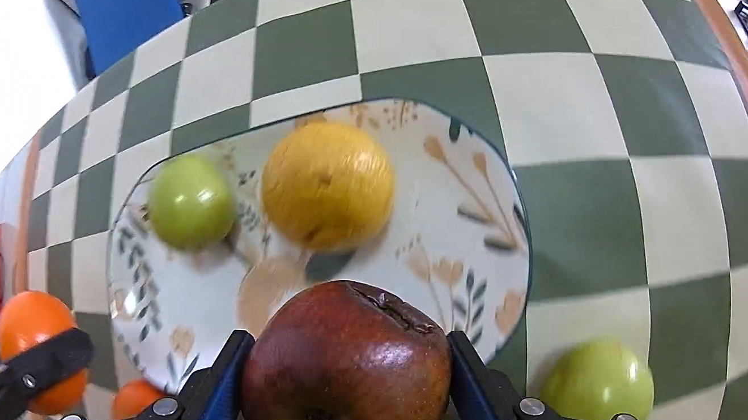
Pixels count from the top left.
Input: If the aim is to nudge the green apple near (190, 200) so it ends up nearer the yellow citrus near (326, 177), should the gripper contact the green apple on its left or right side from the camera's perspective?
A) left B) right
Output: A
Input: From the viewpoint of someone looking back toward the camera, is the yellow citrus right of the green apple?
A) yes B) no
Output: B
